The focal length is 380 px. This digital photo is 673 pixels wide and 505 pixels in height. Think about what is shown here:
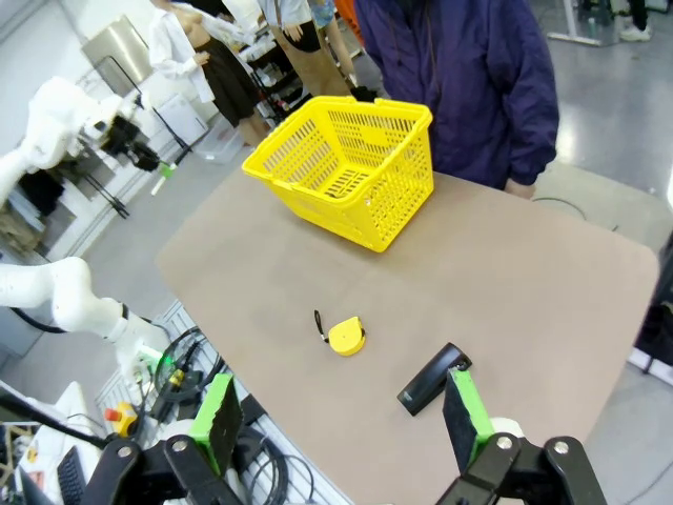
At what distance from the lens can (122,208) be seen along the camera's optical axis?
12.134ft

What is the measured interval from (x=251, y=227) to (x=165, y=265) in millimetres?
407

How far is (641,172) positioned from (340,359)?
1.801 m

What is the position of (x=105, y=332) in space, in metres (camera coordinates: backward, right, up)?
(-0.908, -0.611, -0.185)

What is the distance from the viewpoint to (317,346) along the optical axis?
2.421ft

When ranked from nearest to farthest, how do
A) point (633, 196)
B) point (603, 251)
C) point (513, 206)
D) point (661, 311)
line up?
1. point (603, 251)
2. point (513, 206)
3. point (661, 311)
4. point (633, 196)

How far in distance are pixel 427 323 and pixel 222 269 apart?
0.665 meters

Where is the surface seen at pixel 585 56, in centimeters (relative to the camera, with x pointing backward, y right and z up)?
(-206.3, 186.0, 152.3)

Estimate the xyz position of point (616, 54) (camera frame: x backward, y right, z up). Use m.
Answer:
(-1.916, 2.090, 1.537)

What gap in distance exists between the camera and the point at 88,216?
357.1 centimetres

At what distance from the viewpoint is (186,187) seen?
3310 millimetres

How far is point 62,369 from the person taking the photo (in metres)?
2.672

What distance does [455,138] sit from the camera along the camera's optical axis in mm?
714

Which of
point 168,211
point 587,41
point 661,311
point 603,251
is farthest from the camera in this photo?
point 168,211

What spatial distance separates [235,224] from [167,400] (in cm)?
57.4

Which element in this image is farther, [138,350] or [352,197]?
[138,350]

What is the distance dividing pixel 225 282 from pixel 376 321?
1.689ft

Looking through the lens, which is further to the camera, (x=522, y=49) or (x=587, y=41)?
(x=587, y=41)

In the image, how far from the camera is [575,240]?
0.552m

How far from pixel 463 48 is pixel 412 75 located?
0.132m

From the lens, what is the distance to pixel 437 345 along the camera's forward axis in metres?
0.600

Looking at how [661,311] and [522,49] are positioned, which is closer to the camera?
[522,49]

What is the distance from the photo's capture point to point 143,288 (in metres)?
2.698
